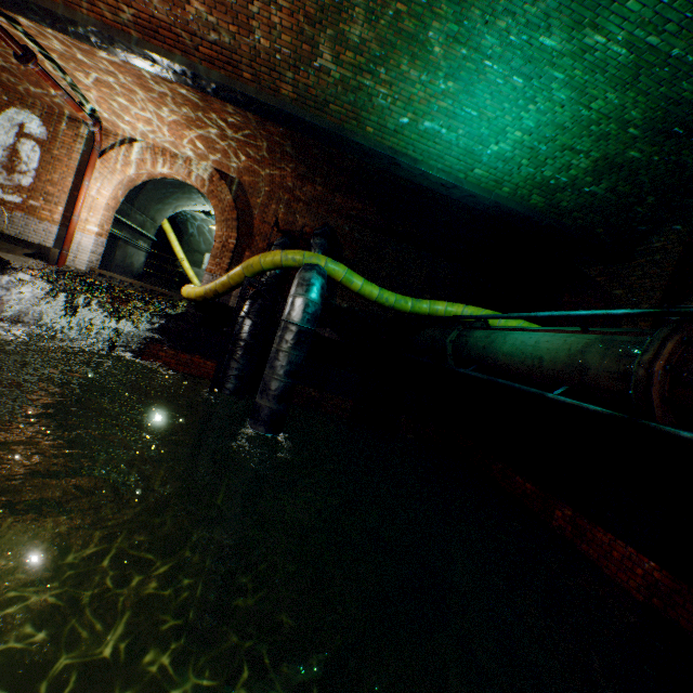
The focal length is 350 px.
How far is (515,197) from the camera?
6750mm

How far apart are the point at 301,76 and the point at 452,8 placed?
2.52m

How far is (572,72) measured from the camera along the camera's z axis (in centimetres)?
423

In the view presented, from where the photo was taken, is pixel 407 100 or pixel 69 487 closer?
pixel 407 100

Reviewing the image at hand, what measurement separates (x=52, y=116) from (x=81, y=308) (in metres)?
5.95

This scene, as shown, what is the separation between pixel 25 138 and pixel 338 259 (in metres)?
9.34

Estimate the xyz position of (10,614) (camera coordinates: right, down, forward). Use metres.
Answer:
(-5.37, 4.28, 5.53)

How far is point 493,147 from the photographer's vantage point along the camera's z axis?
229 inches

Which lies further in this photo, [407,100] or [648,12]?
[407,100]

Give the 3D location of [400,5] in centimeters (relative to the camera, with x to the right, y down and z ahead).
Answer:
(64, -404, 411)

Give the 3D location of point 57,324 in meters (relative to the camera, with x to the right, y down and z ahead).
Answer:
(-6.91, -0.53, 8.30)

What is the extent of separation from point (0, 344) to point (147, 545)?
5.70 metres

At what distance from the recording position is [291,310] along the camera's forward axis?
19.8 ft

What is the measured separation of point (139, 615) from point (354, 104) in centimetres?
981

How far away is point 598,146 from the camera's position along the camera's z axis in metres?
5.24

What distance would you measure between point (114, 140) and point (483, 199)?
10.4m

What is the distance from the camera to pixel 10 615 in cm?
552

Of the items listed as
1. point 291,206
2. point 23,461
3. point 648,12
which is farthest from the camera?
point 291,206

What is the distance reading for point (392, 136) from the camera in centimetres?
616

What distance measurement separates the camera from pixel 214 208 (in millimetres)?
10602

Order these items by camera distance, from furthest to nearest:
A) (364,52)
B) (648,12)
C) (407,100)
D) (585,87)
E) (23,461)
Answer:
(23,461), (407,100), (364,52), (585,87), (648,12)

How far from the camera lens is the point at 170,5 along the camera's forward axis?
5.00 meters

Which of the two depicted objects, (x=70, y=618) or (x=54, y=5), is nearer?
(x=54, y=5)
